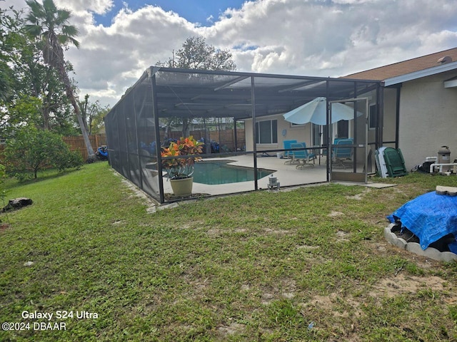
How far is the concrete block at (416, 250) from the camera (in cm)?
260.2
